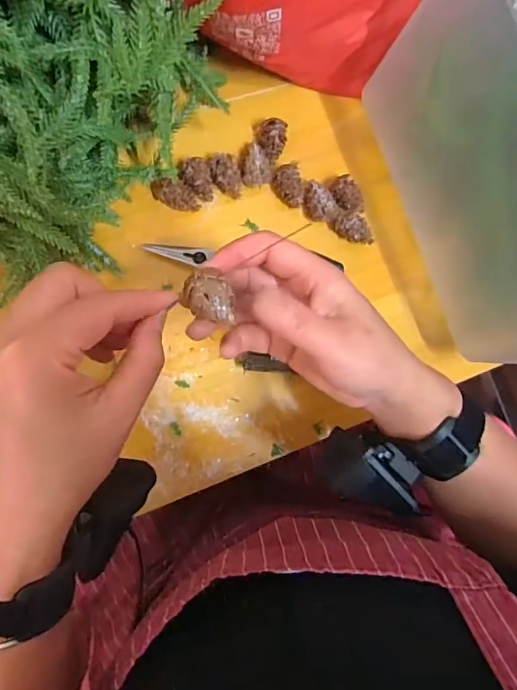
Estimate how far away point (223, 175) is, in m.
0.377
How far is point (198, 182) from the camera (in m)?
0.372
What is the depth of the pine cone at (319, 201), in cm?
39.7
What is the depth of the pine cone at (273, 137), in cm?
39.7
